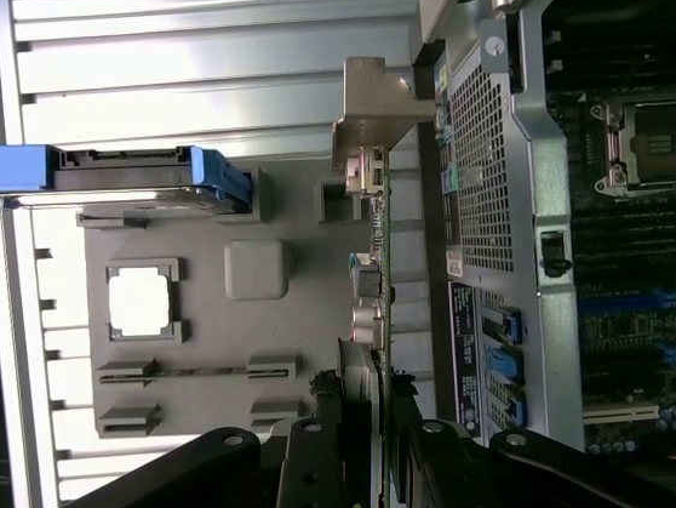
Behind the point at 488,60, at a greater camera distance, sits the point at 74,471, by 15.9 centimeters.
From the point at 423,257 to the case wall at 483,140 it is 13.1 centimeters.
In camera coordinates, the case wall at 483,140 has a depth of 25.8 centimeters.
